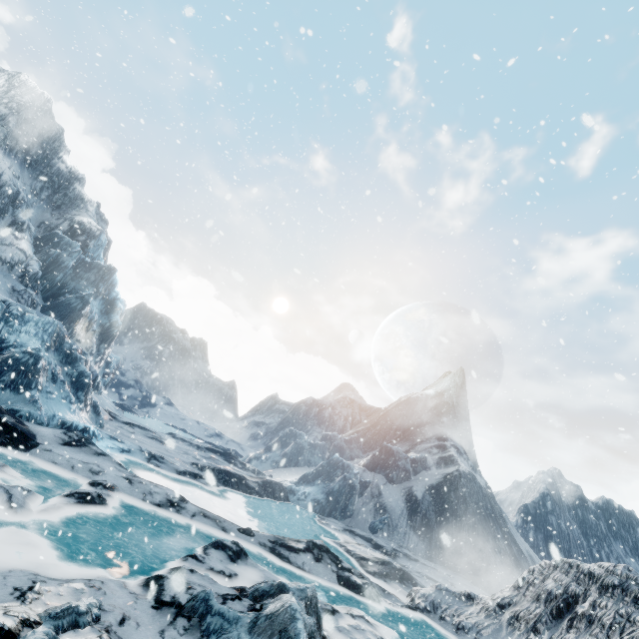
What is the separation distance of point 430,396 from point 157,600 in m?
65.4

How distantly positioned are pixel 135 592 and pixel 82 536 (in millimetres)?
3213

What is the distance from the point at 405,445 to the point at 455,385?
20903 millimetres

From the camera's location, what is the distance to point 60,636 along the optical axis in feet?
15.3

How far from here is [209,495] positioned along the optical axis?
1942 cm

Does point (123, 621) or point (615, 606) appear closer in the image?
point (123, 621)

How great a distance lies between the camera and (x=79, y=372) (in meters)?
21.5

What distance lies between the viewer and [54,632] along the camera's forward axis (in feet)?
15.1

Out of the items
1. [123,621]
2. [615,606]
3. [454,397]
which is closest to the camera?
[123,621]

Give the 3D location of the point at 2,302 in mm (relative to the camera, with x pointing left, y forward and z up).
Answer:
(19084, 19234, 1052)

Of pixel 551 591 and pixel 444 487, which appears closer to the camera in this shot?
pixel 551 591

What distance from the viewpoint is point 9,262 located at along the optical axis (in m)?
28.0

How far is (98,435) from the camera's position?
1870 centimetres

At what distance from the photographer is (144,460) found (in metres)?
19.7

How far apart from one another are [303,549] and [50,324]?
2043 centimetres

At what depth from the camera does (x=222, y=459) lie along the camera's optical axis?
34.7m

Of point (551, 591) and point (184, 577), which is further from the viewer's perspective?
point (551, 591)

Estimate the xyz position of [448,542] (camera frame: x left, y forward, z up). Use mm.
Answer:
(-13190, 32594, -22765)

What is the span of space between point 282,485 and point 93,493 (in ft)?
75.3

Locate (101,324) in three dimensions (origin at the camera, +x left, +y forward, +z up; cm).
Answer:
(2548, 3731, -64)

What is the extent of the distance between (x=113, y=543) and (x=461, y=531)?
35.8 meters

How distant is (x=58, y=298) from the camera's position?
3203 centimetres

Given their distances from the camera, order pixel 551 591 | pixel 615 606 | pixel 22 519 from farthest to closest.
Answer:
pixel 551 591 → pixel 615 606 → pixel 22 519
